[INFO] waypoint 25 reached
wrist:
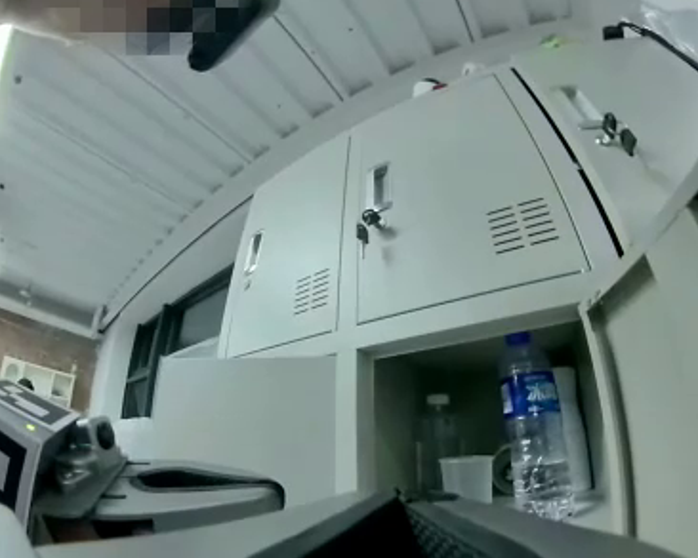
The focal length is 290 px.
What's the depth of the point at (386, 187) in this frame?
around 43.7 cm
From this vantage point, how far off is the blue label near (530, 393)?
around 25.3 cm
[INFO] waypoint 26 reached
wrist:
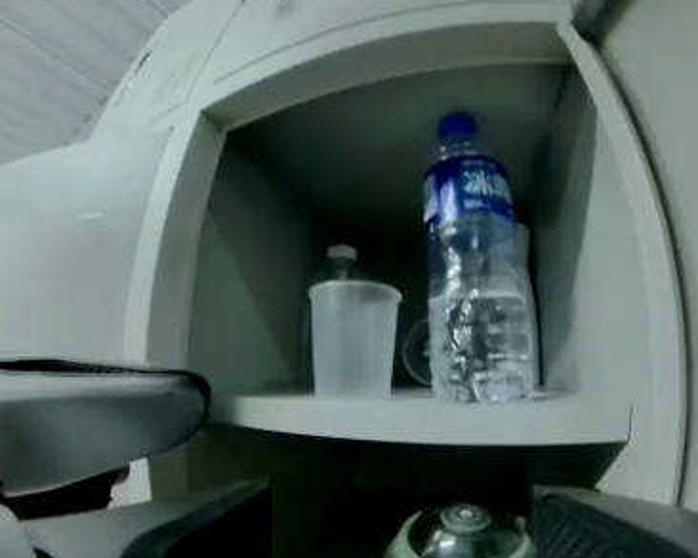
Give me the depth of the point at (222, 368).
around 23.4 cm
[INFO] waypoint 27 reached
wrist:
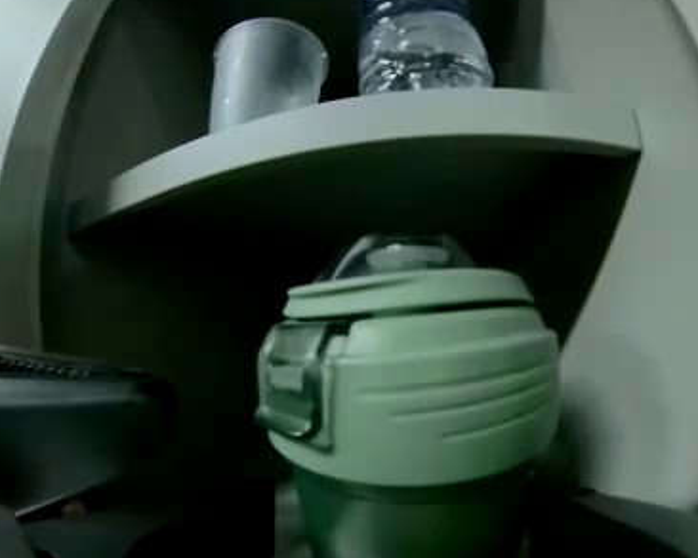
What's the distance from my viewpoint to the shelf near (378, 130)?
around 10.1 cm
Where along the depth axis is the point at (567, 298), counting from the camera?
around 14.1 cm
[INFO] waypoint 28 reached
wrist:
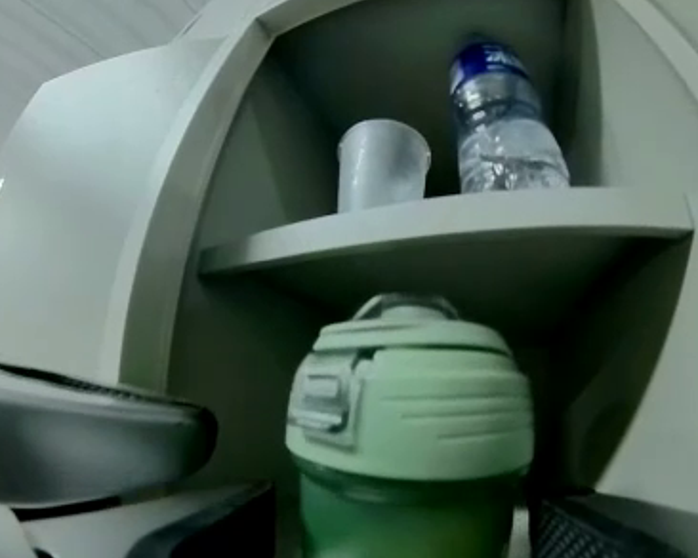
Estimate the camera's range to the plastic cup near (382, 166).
around 18.1 cm
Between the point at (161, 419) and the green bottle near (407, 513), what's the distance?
around 8.1 cm
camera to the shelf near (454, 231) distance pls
around 12.9 cm
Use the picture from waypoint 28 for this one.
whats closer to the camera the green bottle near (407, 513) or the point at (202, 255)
the green bottle near (407, 513)
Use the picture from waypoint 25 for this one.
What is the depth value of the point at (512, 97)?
around 38.3 cm
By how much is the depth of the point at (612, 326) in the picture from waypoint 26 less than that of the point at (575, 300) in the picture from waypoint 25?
9.1 cm
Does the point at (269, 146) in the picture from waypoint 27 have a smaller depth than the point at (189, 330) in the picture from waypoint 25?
yep
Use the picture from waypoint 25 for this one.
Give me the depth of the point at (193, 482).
around 15.3 cm
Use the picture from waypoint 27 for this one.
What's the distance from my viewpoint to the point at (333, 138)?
around 10.5 cm
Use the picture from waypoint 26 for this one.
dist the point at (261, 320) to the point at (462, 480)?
around 38.8 cm
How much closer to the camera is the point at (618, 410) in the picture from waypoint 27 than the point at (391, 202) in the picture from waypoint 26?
29.2 cm
